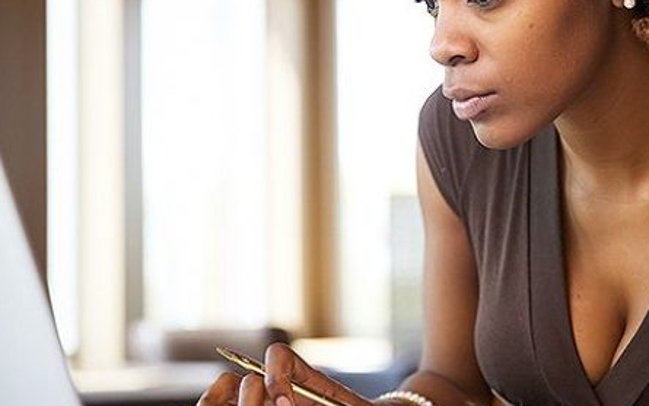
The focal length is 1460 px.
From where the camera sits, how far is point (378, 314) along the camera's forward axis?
9.19 metres

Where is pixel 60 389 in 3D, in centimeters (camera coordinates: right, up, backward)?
(-14, -10, -79)

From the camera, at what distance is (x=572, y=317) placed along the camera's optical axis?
66.5 inches

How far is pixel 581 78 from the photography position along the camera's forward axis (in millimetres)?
1528

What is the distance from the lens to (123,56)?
597cm

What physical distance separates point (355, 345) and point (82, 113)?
318cm

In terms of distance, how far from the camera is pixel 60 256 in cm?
564

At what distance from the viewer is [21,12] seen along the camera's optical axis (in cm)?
364

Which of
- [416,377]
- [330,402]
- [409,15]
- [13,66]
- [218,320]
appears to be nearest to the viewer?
[330,402]

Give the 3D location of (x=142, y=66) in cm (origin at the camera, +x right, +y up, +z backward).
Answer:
(-78, 59, -631)

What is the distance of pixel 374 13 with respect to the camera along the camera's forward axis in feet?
30.1

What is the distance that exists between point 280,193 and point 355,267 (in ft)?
2.54

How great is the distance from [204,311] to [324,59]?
2.47 metres

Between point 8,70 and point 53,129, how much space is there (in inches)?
76.9

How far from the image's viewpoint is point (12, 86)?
3633 mm

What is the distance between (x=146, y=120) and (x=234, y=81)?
1465 mm

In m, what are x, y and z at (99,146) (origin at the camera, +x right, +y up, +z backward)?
(-0.90, 0.23, -5.95)

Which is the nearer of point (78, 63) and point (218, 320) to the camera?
point (78, 63)

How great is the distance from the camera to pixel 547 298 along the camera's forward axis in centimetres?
169

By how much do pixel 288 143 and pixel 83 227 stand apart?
310cm

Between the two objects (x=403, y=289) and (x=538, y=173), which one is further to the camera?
(x=403, y=289)

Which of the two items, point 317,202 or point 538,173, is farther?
point 317,202

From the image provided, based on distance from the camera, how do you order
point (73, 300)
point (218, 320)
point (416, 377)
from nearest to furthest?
point (416, 377) < point (73, 300) < point (218, 320)
